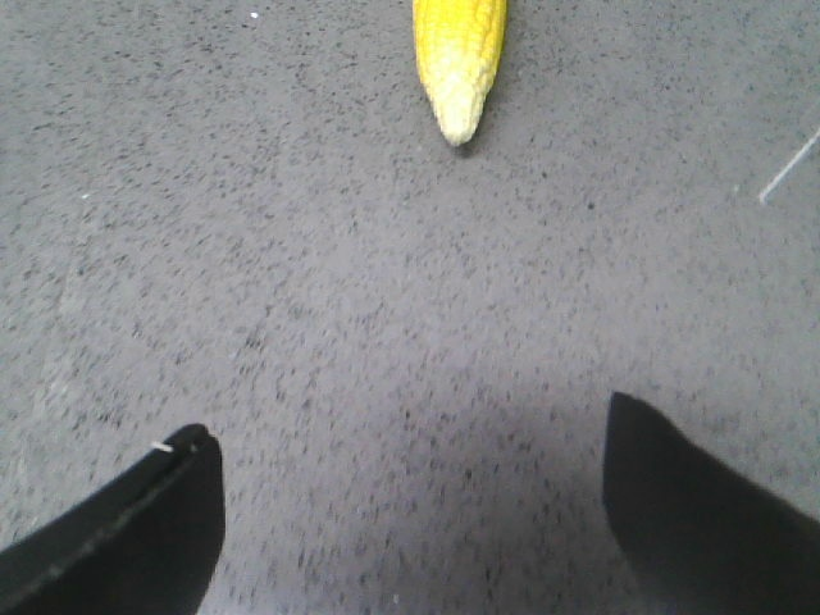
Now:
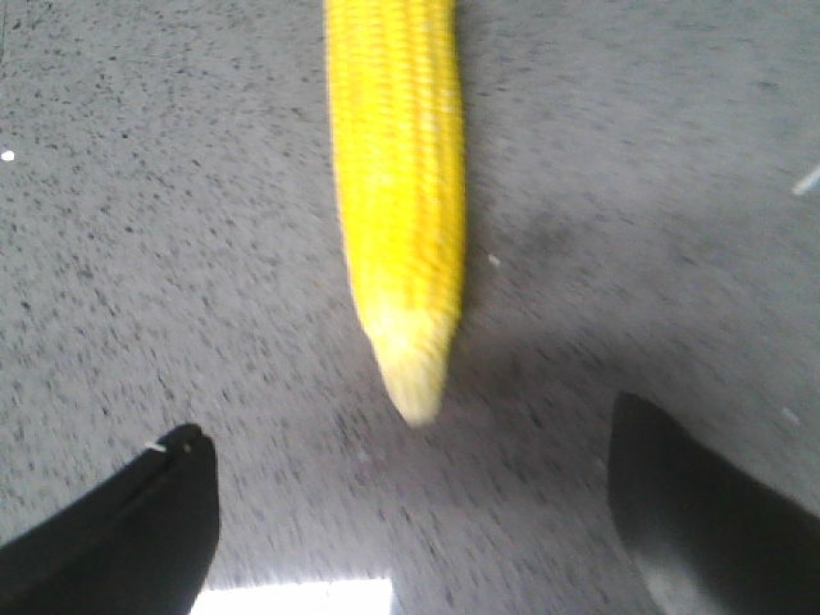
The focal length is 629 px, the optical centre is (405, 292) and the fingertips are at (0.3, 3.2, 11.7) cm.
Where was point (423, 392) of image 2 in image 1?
[466, 115]
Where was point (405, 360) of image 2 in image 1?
[456, 91]
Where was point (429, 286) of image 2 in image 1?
[480, 39]
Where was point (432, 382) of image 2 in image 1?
[473, 110]
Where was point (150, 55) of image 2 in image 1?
out of view
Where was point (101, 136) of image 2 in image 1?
out of view
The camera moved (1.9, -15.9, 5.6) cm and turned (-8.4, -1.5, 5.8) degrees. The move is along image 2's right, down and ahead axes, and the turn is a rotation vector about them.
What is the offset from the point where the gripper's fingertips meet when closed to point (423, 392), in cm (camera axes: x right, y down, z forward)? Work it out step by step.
Same point in image 1: (466, 115)
Lens distortion: small
With the camera's turn undone = (466, 115) rotated by (8.4, 1.5, -5.8) degrees = (462, 3)
Disparity in y = 3 - 392 = -389 px
Pixels from centre = 3 - 292 = -289 px
Depth = (focal length * move down - pixels from centre * move ahead) / disparity = (629 * (-15.9) - (-289) * 5.6) / (-389) = (-10001.1 - (-1618.4)) / (-389) = -8382.7 / (-389) = 21.5 cm
Right of the camera = (x - centre x) * depth / focal length = (423 - 405) * 21.5 / 629 = 0.6 cm
Down from the camera = (y - centre y) * depth / focal length = (392 - 292) * 21.5 / 629 = 3.4 cm
From the fingertips = (right, down, depth) - fingertips = (0.6, 3.4, 21.5) - (0.3, 3.2, 11.7) = (0.3, 0.2, 9.8) cm
Between the fingers? no
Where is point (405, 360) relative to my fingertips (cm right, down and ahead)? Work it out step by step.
Same point in image 1: (456, 91)
Lens distortion: small
With the camera's turn undone = (456, 91) rotated by (8.4, 1.5, -5.8) degrees = (449, -22)
Disparity in y = -22 - 360 = -382 px
Pixels from centre = -22 - 292 = -314 px
Depth = (focal length * move down - pixels from centre * move ahead) / disparity = (629 * (-15.9) - (-314) * 5.6) / (-382) = (-10001.1 - (-1758.4)) / (-382) = -8242.7 / (-382) = 21.6 cm
Right of the camera = (x - centre x) * depth / focal length = (405 - 405) * 21.6 / 629 = 0.0 cm
Down from the camera = (y - centre y) * depth / focal length = (360 - 292) * 21.6 / 629 = 2.3 cm
From the fingertips = (right, down, depth) - fingertips = (0.0, 2.3, 21.6) - (0.3, 3.2, 11.7) = (-0.3, -0.9, 9.9) cm
Between the fingers? no
